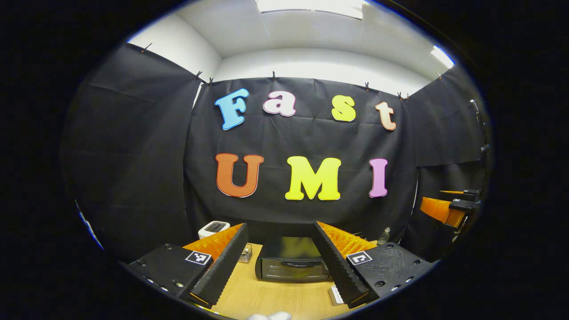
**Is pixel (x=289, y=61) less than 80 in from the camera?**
yes

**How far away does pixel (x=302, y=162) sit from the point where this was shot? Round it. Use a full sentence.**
Measured from the camera, pixel (x=302, y=162) is 86 cm away.

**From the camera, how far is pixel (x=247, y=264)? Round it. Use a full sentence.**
The distance between the lens and pixel (x=247, y=264) is 52 cm.

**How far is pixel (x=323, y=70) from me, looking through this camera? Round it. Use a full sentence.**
From the lens, pixel (x=323, y=70) is about 100 cm away.

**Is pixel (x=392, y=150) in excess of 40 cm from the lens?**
yes

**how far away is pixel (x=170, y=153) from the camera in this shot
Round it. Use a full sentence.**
Pixel (x=170, y=153) appears at a camera distance of 70 cm.

